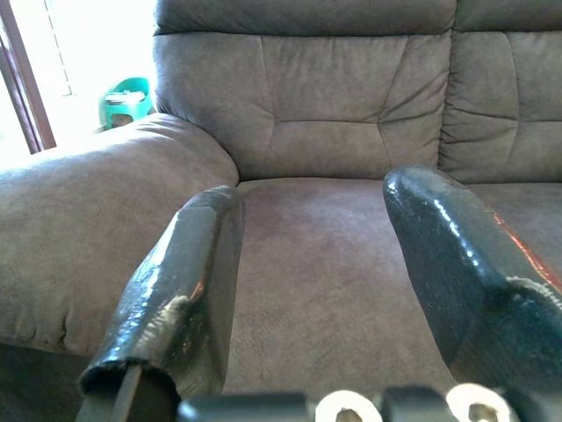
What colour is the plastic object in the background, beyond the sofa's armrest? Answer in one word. Turquoise
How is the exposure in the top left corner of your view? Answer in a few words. Overexposed by bright light
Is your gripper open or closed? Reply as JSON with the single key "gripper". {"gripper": "open"}
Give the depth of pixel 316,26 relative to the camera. I'd say 750 mm.
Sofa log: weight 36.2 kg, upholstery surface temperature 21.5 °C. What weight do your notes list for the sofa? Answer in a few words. 36.2 kg
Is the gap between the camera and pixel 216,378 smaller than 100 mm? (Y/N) Y
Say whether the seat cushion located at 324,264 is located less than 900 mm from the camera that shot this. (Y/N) Y
